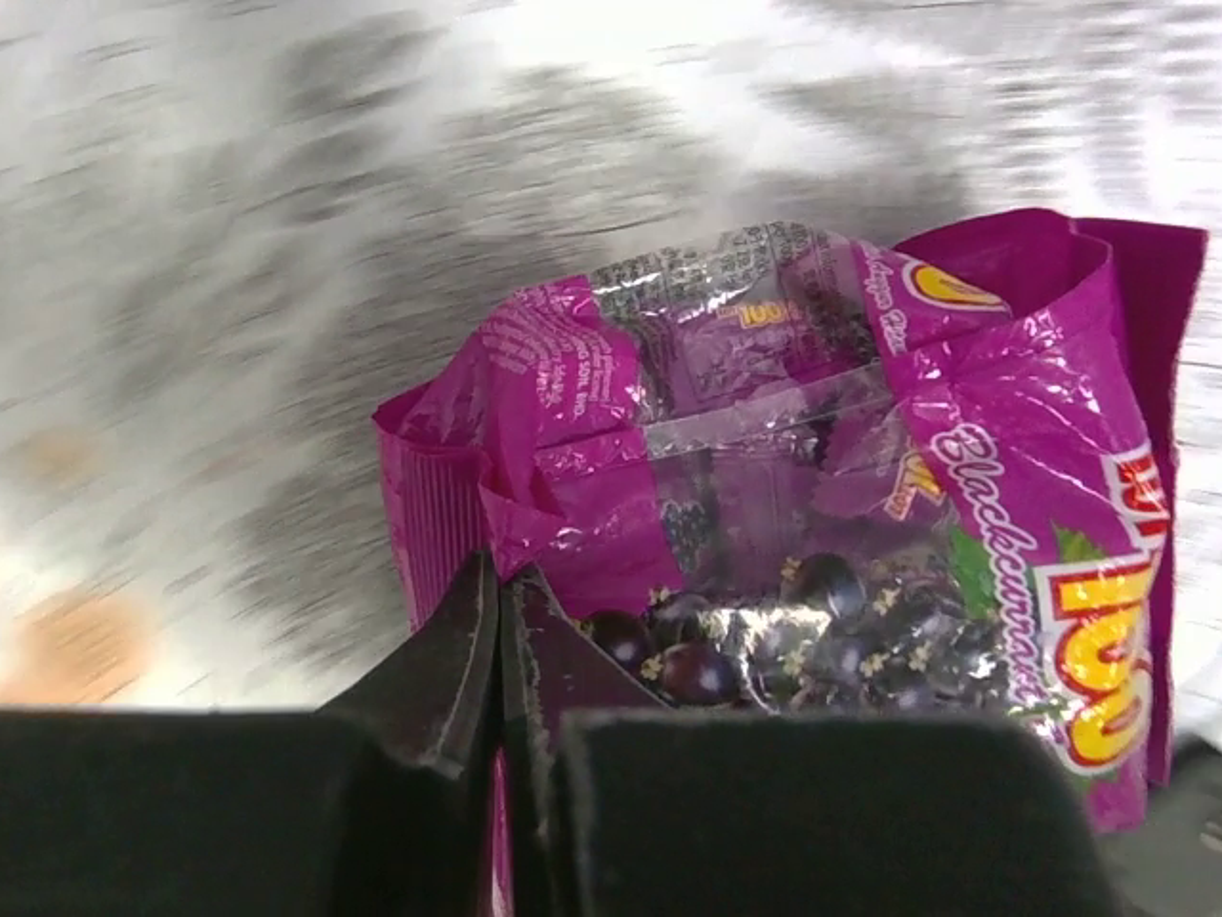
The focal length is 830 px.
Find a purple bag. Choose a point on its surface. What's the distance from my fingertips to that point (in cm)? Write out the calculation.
Where the fingertips would meet: at (501, 570), depth ≈ 14.9 cm
Purple bag: at (810, 440), depth ≈ 14.5 cm
Ahead = object depth − fingertip depth = 14.5 − 14.9 = -0.4 cm
Right of the fingertips ≈ 5.4 cm
Down from the fingertips ≈ -2.3 cm
Total distance = √(ahead² + right² + down²) = √((-0.4)² + 5.4² + (-2.3)²) = 5.9 cm
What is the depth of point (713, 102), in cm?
17.2
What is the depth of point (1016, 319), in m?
0.137
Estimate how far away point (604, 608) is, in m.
0.139
